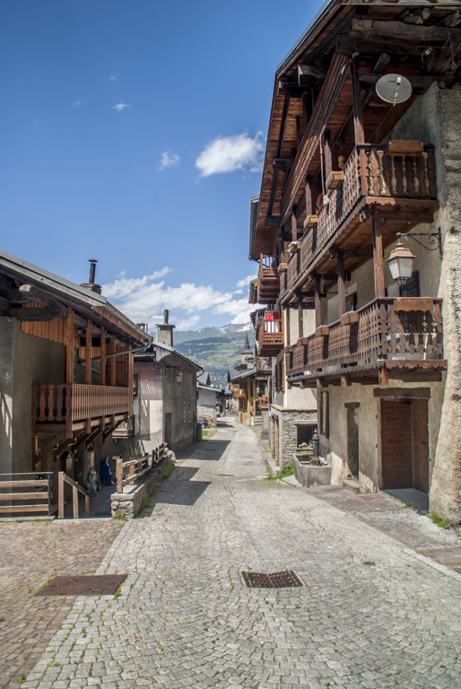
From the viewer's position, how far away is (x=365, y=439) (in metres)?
12.9

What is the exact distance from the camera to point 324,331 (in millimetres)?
11797

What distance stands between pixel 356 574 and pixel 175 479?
1150 centimetres

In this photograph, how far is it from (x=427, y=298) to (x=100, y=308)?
7483mm

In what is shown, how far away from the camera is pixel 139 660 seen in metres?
4.60

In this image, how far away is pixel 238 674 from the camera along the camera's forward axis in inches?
174

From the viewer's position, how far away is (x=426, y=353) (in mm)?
8250

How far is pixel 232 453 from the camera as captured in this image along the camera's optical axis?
2817 centimetres

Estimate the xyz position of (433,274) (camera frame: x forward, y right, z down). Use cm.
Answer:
(873, 382, -132)

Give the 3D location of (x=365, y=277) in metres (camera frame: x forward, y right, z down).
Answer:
(13.70, 3.98, -1.97)

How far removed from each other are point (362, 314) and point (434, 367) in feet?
5.78

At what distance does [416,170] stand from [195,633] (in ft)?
27.4

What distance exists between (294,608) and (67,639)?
270 cm

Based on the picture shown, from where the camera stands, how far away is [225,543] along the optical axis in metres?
8.77

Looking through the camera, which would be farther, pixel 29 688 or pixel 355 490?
pixel 355 490

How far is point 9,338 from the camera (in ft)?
34.9

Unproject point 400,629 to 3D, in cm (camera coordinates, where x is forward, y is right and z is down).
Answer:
(516, 189, 317)

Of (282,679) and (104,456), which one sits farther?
(104,456)

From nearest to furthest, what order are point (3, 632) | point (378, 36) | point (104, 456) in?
point (3, 632), point (378, 36), point (104, 456)

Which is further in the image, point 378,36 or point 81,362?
point 81,362

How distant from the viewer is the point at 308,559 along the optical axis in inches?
301

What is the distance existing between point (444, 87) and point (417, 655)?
9.23m

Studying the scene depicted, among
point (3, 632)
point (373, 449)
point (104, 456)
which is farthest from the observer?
point (104, 456)
